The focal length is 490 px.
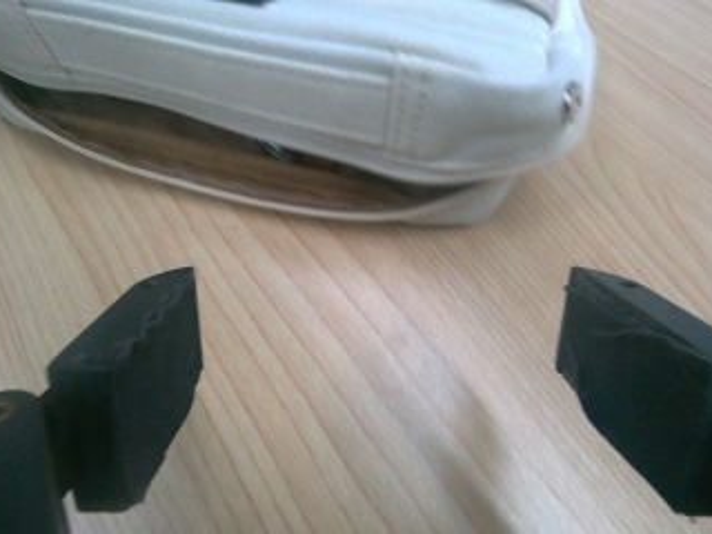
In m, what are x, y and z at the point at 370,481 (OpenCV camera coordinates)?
(0.004, 0.057, 0.128)

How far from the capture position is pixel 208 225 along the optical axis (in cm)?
16.6

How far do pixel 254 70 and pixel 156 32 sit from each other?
3.0 centimetres

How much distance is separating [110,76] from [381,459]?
0.463 feet

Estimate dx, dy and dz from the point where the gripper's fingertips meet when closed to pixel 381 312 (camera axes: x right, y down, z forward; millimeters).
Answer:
(3, 8, 38)

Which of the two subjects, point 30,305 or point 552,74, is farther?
point 30,305

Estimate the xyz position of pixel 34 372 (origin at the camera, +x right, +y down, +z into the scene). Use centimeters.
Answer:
(-9.7, 3.2, 14.1)

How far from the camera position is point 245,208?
170 millimetres

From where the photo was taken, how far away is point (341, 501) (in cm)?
12.6

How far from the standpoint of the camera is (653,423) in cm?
7.4

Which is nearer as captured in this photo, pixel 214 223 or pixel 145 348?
pixel 145 348

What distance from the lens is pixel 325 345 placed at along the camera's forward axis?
0.146 metres

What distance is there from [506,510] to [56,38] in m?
0.188

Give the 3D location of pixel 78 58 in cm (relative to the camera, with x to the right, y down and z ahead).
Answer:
(-8.7, -6.5, 14.7)

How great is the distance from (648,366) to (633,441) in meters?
0.014

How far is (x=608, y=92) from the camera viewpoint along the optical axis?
196 millimetres

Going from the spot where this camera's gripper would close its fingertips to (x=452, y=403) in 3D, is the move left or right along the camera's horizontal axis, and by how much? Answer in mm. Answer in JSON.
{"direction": "right", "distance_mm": 23}

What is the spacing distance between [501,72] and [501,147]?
20mm

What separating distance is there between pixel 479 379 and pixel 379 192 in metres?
0.069

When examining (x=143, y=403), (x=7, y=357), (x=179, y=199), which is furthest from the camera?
(x=179, y=199)

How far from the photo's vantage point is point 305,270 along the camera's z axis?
0.158 meters

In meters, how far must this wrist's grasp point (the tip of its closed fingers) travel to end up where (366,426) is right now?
0.044

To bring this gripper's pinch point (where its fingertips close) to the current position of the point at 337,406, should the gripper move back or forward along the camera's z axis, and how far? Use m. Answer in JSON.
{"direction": "forward", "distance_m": 0.025}

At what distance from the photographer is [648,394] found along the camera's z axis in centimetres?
7.5

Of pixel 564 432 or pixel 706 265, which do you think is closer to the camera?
pixel 564 432

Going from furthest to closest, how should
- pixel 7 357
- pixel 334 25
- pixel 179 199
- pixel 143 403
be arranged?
pixel 179 199, pixel 7 357, pixel 334 25, pixel 143 403

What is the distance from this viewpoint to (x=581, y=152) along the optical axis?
18.1cm
